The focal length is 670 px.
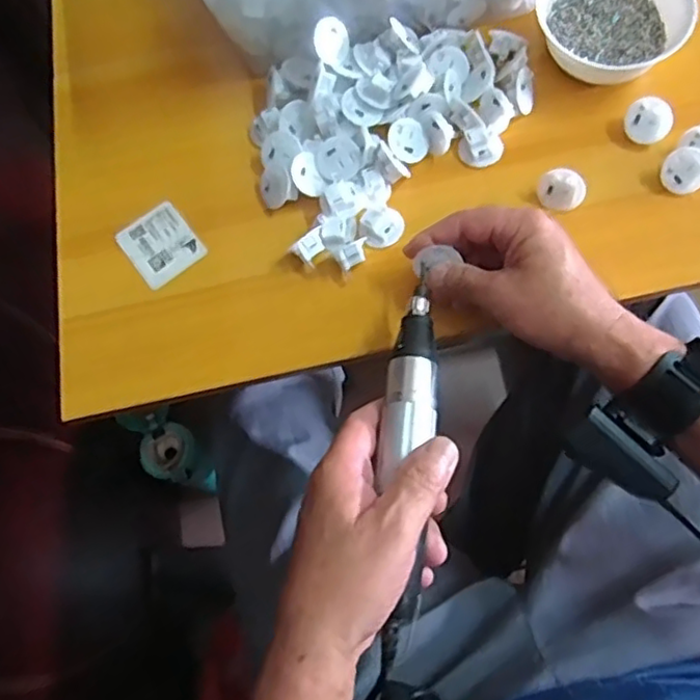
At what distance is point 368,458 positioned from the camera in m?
0.379

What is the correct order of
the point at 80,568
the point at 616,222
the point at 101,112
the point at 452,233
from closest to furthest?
1. the point at 452,233
2. the point at 616,222
3. the point at 101,112
4. the point at 80,568

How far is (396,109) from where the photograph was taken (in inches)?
19.51

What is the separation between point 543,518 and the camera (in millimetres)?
560

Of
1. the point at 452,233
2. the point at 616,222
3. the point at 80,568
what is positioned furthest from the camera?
the point at 80,568

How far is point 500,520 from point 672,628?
23.6cm

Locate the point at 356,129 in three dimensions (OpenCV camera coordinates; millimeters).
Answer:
(5, -167, 497)

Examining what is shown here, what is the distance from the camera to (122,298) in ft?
1.644

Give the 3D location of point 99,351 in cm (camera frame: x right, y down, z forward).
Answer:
(-17.7, 0.0, 48.8)

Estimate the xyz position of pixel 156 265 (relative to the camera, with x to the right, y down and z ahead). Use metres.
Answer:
(-0.144, -0.064, 0.507)

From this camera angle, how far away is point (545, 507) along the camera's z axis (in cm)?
57.0

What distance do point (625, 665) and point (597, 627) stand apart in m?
0.029

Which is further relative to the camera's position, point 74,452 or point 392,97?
point 74,452

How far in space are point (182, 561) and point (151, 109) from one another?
525 millimetres

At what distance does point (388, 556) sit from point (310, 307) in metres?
0.207

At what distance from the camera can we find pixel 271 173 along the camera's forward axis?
19.80 inches

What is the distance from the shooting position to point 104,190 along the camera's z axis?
1.756 feet

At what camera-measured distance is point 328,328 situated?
1.553ft

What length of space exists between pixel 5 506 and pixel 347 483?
0.363 meters

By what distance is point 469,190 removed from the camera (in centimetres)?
49.8

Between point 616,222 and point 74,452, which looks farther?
point 74,452

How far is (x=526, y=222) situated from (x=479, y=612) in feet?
0.985

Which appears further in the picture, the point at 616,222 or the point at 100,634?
the point at 100,634
